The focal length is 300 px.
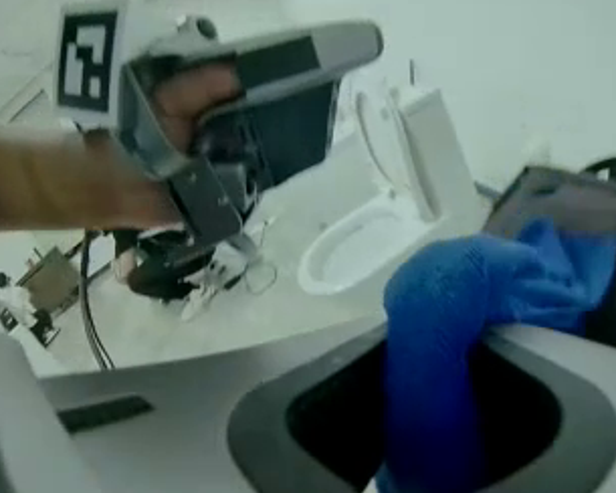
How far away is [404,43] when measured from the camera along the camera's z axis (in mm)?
1137

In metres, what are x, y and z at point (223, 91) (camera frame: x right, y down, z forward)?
(-0.051, -0.080, 0.160)

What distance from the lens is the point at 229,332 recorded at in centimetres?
151.7

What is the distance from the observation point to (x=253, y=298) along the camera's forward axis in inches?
63.33

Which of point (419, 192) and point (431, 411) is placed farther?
point (419, 192)

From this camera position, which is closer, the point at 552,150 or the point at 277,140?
the point at 277,140

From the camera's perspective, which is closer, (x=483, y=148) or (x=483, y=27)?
(x=483, y=27)

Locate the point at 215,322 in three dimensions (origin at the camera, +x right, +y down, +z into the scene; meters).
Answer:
(-0.459, 0.371, 1.612)

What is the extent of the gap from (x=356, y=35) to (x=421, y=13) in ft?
3.752

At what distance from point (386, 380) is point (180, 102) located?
0.169 metres

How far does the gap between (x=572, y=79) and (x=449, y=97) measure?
2.116 ft

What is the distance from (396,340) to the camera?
8.9 cm

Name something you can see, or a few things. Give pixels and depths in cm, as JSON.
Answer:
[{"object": "cloth", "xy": [465, 328], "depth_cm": 8.1}]

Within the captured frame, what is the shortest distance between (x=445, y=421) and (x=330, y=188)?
5.829ft

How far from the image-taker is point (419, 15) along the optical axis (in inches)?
36.08

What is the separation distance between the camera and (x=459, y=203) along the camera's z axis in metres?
0.793

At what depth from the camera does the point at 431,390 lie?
82mm

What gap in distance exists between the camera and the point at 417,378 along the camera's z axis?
0.085m
